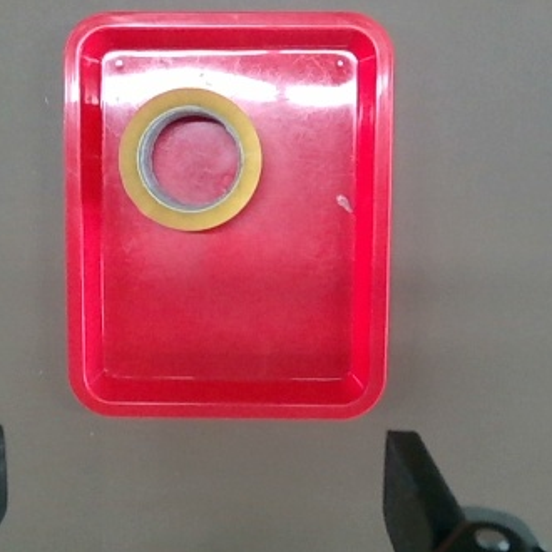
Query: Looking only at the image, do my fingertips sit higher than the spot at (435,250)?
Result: No.
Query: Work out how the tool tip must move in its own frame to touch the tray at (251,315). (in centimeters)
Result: You'd move 2.2 centimeters right, 7.7 centimeters down and 39.1 centimeters forward.
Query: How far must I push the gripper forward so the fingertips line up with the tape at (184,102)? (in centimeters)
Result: 35.1 centimeters from the fingertips.
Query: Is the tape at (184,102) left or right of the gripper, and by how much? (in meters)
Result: Just about 0.031 meters left.
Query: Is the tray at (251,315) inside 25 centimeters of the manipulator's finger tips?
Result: No.
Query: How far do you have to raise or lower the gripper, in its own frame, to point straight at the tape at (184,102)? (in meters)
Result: It's 0.103 meters up.
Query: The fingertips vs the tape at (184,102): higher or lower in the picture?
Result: The fingertips are lower in the picture.
